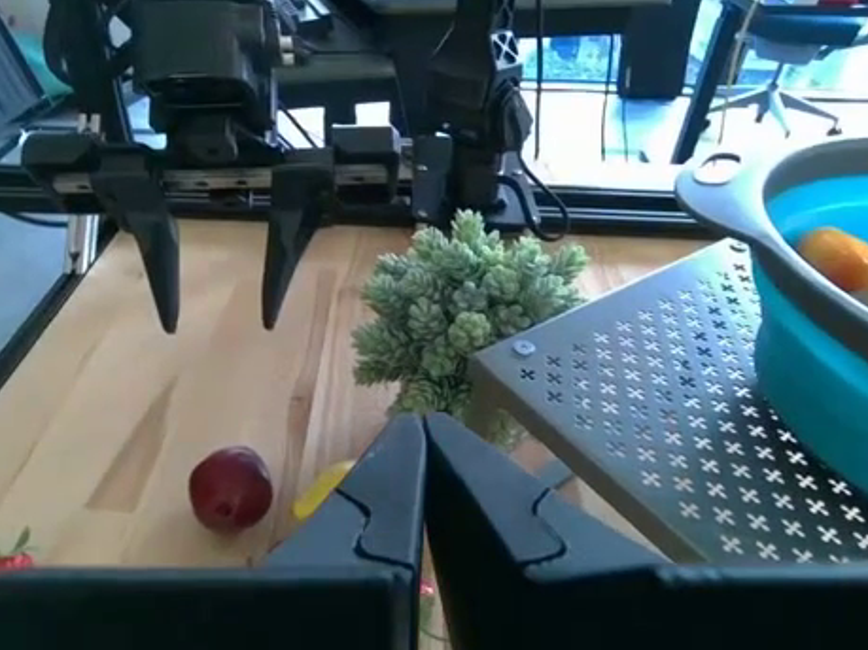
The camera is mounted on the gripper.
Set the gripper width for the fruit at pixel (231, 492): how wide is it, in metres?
0.044 m
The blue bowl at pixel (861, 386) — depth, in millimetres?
179 mm
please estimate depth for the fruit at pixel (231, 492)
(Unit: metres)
0.329 m
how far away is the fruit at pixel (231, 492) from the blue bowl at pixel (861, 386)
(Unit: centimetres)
27.5 cm
